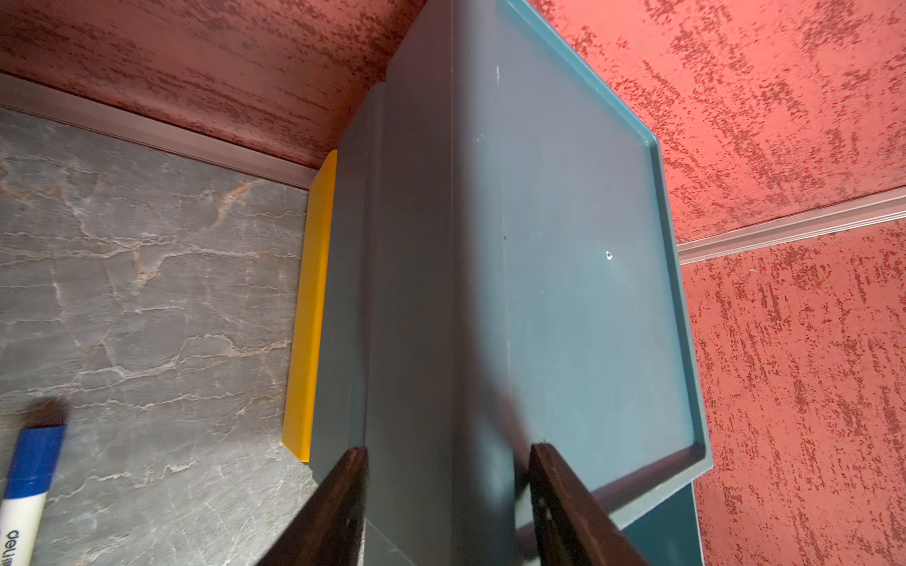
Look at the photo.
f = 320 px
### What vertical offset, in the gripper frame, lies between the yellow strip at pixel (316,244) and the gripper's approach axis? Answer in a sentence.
The up/down move of the end effector in its own frame that lines it up with the yellow strip at pixel (316,244) is 0.003 m up.

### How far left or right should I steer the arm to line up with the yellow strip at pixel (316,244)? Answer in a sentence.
The left/right displacement of the yellow strip at pixel (316,244) relative to the tool tip is 0.099 m to the left.

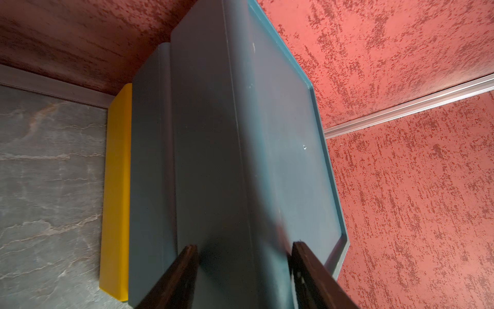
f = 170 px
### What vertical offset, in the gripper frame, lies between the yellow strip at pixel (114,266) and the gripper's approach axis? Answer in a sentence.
The up/down move of the end effector in its own frame that lines it up with the yellow strip at pixel (114,266) is 0.074 m down.

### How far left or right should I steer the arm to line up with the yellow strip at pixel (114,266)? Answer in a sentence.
The left/right displacement of the yellow strip at pixel (114,266) relative to the tool tip is 0.123 m to the left.

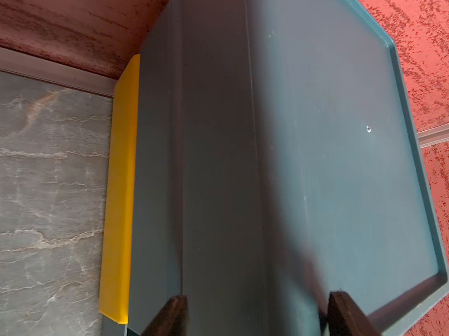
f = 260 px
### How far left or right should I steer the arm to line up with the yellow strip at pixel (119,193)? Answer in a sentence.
The left/right displacement of the yellow strip at pixel (119,193) relative to the tool tip is 0.111 m to the left.

